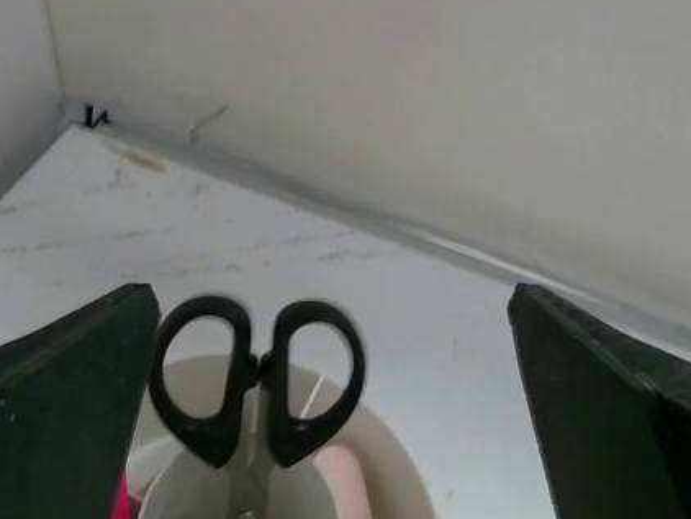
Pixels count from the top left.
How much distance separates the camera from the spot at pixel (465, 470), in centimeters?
35.3
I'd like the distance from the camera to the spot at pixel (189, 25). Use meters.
0.405
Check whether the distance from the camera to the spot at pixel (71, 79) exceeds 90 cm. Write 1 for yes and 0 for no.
0
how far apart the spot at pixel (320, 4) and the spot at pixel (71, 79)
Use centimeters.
21.4
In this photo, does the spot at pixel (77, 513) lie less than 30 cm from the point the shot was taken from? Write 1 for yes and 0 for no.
1
